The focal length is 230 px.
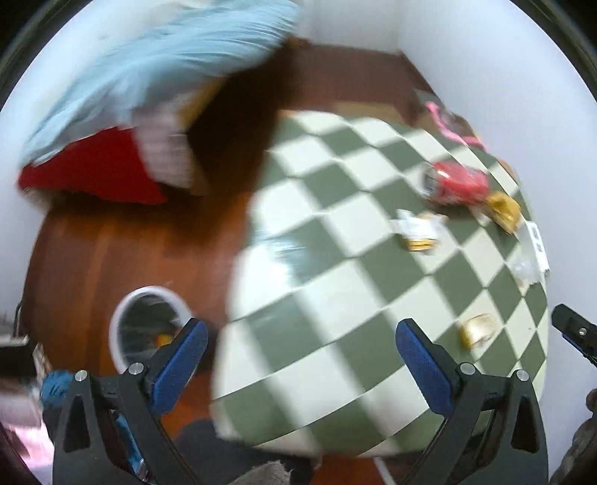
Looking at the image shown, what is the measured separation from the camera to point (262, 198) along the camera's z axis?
328 mm

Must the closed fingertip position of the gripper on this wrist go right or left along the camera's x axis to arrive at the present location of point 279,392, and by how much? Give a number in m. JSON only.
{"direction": "left", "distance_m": 0.024}

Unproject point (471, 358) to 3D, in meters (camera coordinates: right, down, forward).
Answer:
(0.238, 0.147, 0.229)

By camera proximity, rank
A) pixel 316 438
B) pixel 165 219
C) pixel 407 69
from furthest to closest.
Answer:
pixel 407 69, pixel 165 219, pixel 316 438

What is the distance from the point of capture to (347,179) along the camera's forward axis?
1.117ft

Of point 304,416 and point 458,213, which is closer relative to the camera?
point 304,416

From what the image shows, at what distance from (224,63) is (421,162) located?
0.624m

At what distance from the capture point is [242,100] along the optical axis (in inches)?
45.73

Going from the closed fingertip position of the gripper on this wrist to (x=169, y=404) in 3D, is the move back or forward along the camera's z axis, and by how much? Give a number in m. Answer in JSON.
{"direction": "back", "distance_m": 0.066}

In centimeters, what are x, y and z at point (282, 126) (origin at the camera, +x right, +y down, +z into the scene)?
(-3.7, -24.8, 39.8)

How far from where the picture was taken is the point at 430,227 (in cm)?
30.5

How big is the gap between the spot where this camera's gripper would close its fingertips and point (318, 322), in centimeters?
13.8

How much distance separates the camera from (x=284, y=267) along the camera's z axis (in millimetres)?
286

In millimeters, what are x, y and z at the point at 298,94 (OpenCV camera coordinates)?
(-15, -985, 1174)

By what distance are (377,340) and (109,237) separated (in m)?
1.164

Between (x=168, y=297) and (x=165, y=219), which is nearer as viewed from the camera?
(x=168, y=297)

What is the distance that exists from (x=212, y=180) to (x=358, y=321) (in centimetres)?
87.7

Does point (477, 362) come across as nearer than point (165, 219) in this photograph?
Yes

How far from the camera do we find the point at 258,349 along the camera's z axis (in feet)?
0.809

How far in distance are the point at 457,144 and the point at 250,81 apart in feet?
4.947

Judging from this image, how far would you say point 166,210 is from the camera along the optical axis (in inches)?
33.32

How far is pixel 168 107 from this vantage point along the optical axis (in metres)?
0.449

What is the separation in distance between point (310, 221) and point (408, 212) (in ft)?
0.464

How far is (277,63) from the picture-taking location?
142.4 cm

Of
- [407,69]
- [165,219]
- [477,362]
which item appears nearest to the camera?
[477,362]

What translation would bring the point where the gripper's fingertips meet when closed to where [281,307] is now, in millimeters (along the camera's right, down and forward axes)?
(-23, 30, 135)
